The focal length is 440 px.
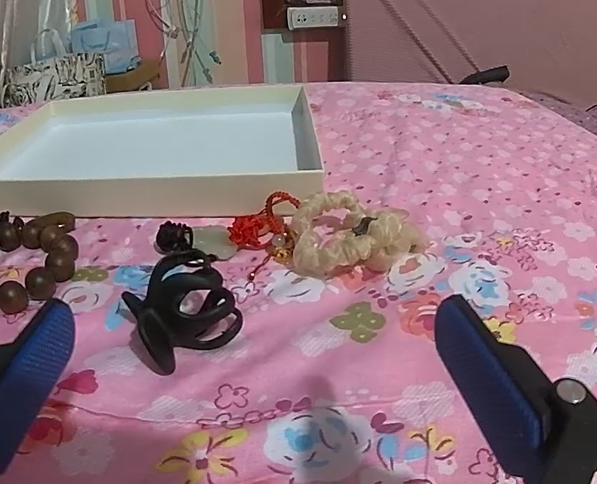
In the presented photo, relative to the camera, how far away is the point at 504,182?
333mm

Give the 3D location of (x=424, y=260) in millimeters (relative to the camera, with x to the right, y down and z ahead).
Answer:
(74, 13, 252)

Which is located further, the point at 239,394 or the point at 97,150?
the point at 97,150

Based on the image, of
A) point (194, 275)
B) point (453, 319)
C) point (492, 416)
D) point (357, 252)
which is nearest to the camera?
point (492, 416)

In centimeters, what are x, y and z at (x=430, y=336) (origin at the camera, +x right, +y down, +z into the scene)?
(6.2, 4.6, 19.8)

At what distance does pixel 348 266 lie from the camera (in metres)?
0.25

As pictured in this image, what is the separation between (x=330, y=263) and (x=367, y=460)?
0.12m

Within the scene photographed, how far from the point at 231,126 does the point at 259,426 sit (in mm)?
366

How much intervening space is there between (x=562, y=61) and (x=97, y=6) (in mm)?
1431

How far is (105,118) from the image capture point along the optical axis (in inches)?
19.13

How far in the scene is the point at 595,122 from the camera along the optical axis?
2.782 feet

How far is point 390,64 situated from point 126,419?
1.10m

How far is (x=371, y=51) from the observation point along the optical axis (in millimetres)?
1056

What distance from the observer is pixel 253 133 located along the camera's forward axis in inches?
17.40

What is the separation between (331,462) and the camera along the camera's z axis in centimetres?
14.8

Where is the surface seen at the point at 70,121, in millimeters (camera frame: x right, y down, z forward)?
(-287, -146, 484)

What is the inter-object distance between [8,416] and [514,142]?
1.498 ft

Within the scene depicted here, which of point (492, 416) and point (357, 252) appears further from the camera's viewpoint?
point (357, 252)

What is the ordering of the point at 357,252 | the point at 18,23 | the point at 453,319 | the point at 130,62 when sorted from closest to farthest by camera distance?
the point at 453,319
the point at 357,252
the point at 18,23
the point at 130,62

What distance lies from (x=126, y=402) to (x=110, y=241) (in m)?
0.14

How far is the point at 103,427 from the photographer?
15.5cm

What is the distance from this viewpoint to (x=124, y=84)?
941 millimetres

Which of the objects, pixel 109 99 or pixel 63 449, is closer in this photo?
pixel 63 449
